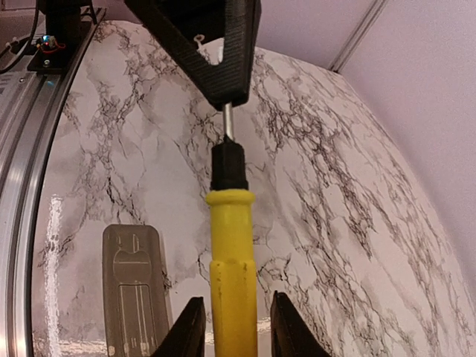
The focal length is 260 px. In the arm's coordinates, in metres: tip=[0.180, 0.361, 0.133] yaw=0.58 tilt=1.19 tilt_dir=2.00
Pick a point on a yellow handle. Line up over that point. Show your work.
Yellow handle: pixel (232, 245)
Where the gripper would land: (237, 305)
Offset right in the image ~ -0.010 m
Offset up in the image ~ 0.016 m
Image right, in the arm's axes = (cos(yaw), sin(yaw)) = (cos(0.58), sin(0.58)) = (0.836, 0.548)
Image up, in the arm's axes = (-sin(yaw), cos(yaw)) = (-0.548, 0.836)
Move = offset right * image right + offset up * image up = -0.010 * (0.836, 0.548) + 0.016 * (-0.548, 0.836) = (-0.017, 0.008) m
Goal = tip + move = (0.180, 0.361) + (-0.017, 0.008) = (0.163, 0.369) m
Length of the move = sqrt((-0.017)**2 + 0.008**2) = 0.019 m
Lined up to begin with (within 0.02 m)? 0.019 < 0.02, so yes
